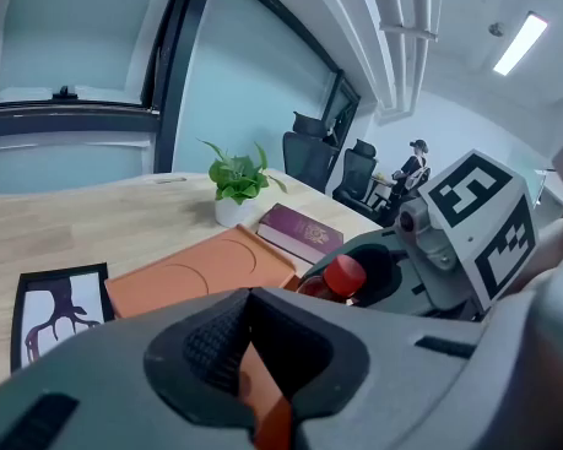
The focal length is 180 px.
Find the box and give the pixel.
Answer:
(263, 402)

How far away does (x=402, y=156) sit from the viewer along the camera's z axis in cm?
303.7

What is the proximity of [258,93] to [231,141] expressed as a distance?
0.397m

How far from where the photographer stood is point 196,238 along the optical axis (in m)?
0.380

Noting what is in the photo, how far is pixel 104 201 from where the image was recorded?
0.330 m

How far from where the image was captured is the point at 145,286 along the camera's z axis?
0.182 m

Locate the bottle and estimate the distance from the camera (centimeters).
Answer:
[342,277], 14.4 centimeters

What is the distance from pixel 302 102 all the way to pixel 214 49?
3.385 feet

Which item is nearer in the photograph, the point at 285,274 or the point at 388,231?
the point at 388,231

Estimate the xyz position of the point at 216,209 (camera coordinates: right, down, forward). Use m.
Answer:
(-0.162, -0.038, 0.441)

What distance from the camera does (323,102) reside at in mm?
1800

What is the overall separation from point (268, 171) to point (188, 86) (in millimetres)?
637

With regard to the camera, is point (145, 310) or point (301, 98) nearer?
point (145, 310)

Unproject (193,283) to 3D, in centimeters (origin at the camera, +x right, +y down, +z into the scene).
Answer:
(-11.0, 7.9, 21.9)

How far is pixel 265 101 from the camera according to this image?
46.18 inches

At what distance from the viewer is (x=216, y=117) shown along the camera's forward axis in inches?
37.14

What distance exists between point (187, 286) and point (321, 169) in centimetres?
134.9

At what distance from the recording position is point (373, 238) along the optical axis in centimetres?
18.7
